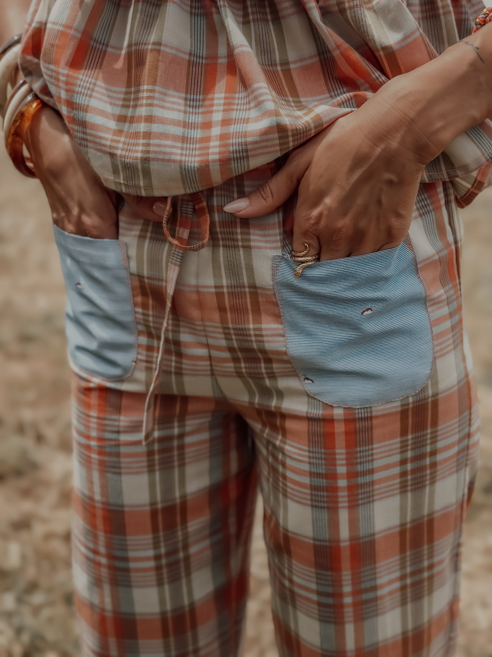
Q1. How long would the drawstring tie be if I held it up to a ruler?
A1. 0.219m

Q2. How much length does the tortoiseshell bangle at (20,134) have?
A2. 0.073m

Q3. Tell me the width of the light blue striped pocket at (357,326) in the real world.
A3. 0.134m

